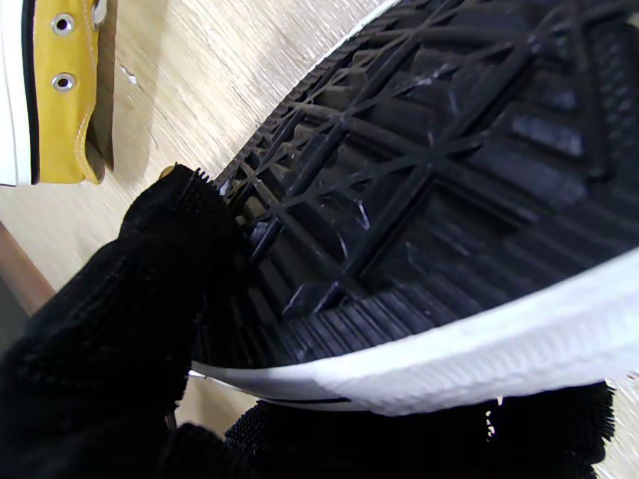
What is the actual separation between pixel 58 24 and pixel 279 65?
0.307 ft

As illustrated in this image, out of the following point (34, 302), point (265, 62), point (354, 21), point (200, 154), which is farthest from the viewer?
point (34, 302)

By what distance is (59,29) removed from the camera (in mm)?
146

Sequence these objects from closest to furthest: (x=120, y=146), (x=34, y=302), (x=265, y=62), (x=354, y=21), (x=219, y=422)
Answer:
(x=354, y=21), (x=265, y=62), (x=120, y=146), (x=219, y=422), (x=34, y=302)

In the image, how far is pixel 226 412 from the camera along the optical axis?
27.5 centimetres

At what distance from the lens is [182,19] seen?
136 mm

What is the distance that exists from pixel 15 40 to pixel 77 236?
0.176m

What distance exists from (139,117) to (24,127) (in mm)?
47

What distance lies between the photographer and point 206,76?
0.142 m

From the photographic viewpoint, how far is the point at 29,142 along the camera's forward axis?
170 mm

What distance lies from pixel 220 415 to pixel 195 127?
0.229 metres

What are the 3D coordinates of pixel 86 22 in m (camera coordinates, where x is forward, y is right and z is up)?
(0.150, -0.093, 0.087)

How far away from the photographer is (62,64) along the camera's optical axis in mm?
154

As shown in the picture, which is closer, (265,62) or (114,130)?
(265,62)

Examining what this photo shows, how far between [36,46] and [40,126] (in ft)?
0.121

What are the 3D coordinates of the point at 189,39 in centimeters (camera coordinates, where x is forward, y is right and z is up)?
(13.9, -4.8, 7.4)

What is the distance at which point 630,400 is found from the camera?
0.102 metres

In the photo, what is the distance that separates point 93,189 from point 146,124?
0.295 feet

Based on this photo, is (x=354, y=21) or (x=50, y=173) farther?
(x=50, y=173)

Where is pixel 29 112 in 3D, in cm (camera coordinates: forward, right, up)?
(16.1, -12.5, 5.4)

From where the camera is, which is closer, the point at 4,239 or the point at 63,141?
the point at 63,141

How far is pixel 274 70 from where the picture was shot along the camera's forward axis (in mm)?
124

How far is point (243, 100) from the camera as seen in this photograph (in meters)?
0.136
